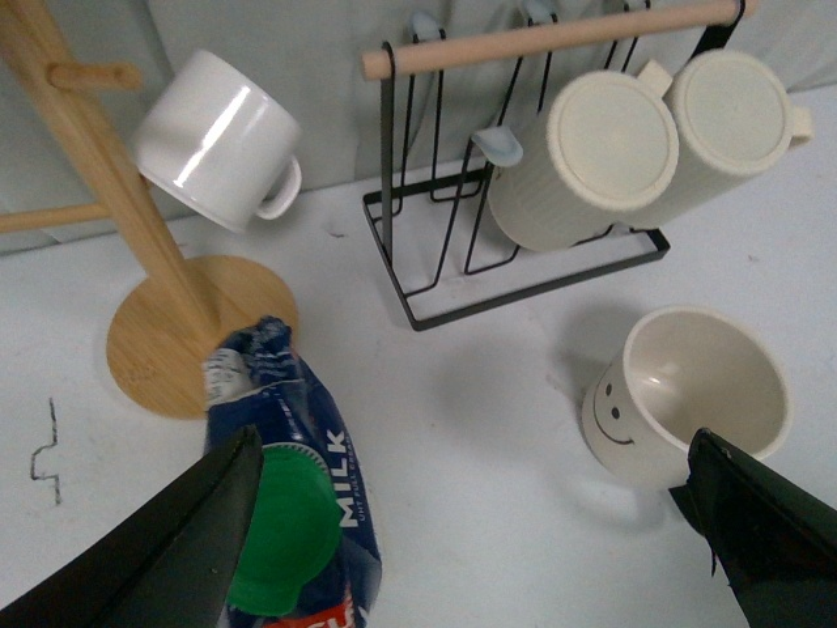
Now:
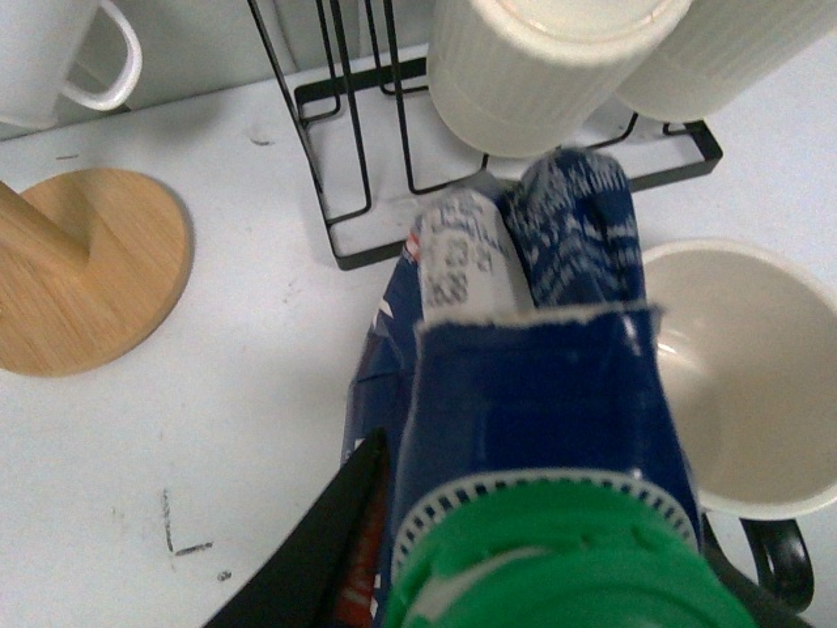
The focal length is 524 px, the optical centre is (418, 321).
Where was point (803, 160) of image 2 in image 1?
[720, 249]
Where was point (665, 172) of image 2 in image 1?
[633, 258]
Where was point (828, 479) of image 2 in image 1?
[767, 444]
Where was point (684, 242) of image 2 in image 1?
[670, 308]
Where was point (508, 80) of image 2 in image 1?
[569, 214]
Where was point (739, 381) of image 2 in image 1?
[702, 397]
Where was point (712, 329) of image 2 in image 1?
[682, 363]
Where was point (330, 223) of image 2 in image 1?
[405, 296]
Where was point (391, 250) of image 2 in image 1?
[451, 316]
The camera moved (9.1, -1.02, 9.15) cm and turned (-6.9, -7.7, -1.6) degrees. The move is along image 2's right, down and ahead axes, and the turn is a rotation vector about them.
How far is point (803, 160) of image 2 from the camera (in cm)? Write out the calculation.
Match in image 1: (720, 249)
Lens distortion: small
With the camera's turn undone = (720, 249) rotated by (6.9, 7.7, 1.6) degrees = (835, 184)
Disparity in x = 835 - 803 = 32 px
Pixels from centre = 835 - 418 = 417 px
Depth = (focal length * move right - pixels from centre * move ahead) / disparity = (524 * 9.1 - 417 * 9.15) / 32 = (4768.4 - 3815.55) / 32 = 952.85 / 32 = 29.8 cm
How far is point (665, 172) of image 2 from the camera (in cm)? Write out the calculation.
Match in image 1: (633, 258)
Lens distortion: small
With the camera's turn undone = (633, 258) rotated by (6.9, 7.7, 1.6) degrees = (730, 194)
Disparity in x = 730 - 665 = 65 px
Pixels from centre = 730 - 418 = 312 px
Depth = (focal length * move right - pixels from centre * move ahead) / disparity = (524 * 9.1 - 312 * 9.15) / 65 = (4768.4 - 2854.8) / 65 = 1913.6 / 65 = 29.4 cm
